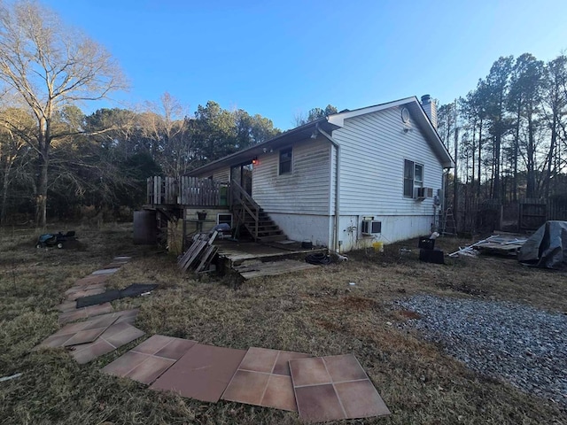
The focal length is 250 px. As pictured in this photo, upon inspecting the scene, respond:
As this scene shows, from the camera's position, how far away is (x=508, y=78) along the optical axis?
16.9 m

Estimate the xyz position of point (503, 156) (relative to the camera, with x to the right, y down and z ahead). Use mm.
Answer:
(16265, -4156, 18484)

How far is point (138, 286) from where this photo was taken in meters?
4.63

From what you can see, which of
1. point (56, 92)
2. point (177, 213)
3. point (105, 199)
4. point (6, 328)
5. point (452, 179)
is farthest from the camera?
point (452, 179)

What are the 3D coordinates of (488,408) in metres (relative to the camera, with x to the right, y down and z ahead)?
(1.37, 1.31, 1.67)

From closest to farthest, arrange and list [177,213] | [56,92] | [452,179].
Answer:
[177,213]
[56,92]
[452,179]

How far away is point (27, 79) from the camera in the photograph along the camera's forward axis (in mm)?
13195

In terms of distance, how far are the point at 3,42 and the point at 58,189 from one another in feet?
28.6

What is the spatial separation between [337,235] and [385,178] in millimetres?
3260

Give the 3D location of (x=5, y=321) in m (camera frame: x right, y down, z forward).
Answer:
(-3.35, 1.32, 3.02)

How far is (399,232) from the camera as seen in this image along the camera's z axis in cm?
970

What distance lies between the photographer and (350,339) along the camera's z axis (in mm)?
2578

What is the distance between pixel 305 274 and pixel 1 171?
20.9 meters

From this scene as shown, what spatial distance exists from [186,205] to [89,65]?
503 inches

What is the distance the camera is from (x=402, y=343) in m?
2.49

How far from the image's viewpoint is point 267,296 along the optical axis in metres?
3.99

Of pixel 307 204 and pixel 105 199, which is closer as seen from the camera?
pixel 307 204

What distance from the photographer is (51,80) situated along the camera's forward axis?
1386cm

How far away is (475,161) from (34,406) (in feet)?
86.4

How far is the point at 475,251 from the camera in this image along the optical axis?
7.69 metres

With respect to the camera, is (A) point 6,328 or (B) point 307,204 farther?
(B) point 307,204

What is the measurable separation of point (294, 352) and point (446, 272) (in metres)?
4.86

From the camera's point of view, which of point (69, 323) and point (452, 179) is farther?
point (452, 179)
